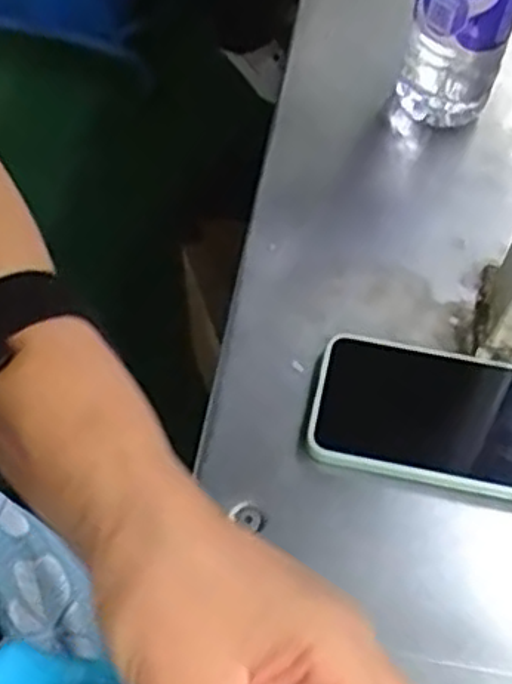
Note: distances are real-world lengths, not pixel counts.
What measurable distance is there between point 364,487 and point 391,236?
0.169 metres

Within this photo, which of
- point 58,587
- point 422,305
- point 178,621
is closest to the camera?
point 178,621

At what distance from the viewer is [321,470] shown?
0.433 m

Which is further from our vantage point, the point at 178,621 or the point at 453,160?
the point at 453,160

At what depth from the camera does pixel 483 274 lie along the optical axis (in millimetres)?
498

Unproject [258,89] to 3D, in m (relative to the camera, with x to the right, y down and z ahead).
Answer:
(0.005, -0.436, 1.509)

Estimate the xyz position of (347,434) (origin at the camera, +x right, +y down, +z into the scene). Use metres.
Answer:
(0.046, 0.047, 0.425)

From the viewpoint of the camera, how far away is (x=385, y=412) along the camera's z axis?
43.6cm

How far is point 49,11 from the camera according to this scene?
1477 mm

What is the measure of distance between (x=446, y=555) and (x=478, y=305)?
0.151m

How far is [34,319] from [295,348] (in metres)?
0.211

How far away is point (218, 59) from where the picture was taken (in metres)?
1.568

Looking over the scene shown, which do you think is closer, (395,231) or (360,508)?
(360,508)

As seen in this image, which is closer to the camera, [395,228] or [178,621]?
[178,621]

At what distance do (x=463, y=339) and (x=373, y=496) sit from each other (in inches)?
4.30

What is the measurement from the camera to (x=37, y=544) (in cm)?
40.0

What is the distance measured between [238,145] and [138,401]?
4.288 feet

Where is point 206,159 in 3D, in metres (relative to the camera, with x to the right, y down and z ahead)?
(-0.087, -0.320, 1.525)

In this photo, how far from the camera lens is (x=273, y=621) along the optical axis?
8.93 inches

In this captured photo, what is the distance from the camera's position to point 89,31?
147.0cm

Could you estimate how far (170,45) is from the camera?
1638 millimetres

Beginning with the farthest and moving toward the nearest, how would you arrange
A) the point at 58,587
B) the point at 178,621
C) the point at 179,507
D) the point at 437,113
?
the point at 437,113 > the point at 58,587 > the point at 179,507 > the point at 178,621
